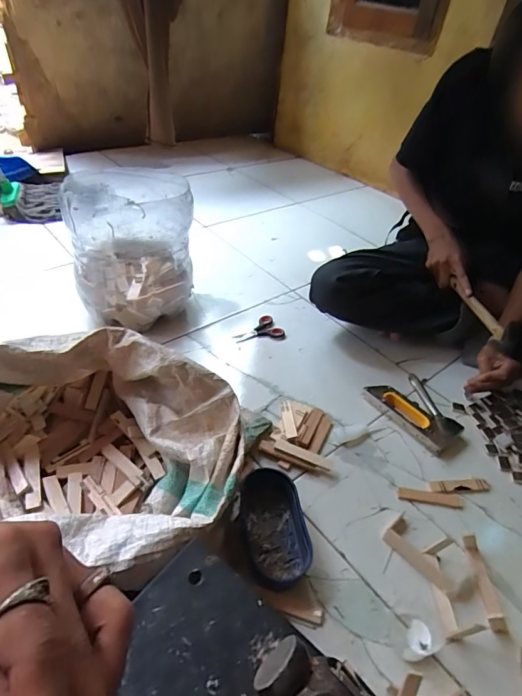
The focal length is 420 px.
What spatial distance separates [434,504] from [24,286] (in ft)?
3.32

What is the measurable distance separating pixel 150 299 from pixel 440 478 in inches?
24.62

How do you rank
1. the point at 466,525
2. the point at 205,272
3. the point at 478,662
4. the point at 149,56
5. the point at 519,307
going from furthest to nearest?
the point at 149,56
the point at 205,272
the point at 519,307
the point at 466,525
the point at 478,662

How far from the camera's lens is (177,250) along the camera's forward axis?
2.706 ft

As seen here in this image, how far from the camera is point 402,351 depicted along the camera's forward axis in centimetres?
92.6

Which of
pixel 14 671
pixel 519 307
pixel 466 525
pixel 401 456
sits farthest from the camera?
pixel 519 307

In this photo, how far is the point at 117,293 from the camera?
0.84 m

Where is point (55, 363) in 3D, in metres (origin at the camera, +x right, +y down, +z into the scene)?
(-0.296, 0.022, 0.612)

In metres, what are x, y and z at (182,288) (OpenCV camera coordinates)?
(-0.168, -0.128, 0.902)

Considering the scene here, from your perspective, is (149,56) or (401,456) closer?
(401,456)

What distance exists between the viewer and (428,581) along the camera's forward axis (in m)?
0.58

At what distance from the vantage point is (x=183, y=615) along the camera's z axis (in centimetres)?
41.2

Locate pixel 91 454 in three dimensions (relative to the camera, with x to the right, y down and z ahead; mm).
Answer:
(-259, 162, 655)

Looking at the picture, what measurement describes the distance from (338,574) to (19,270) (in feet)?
3.28

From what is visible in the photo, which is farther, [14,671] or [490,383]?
[490,383]

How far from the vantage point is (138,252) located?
774mm

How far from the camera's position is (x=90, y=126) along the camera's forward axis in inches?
60.02

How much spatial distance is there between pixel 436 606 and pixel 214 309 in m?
0.70

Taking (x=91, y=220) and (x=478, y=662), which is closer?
(x=478, y=662)

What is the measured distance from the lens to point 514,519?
65.5 cm

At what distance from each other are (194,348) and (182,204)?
0.982ft

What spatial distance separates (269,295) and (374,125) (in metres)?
0.90

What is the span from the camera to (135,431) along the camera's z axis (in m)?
0.67
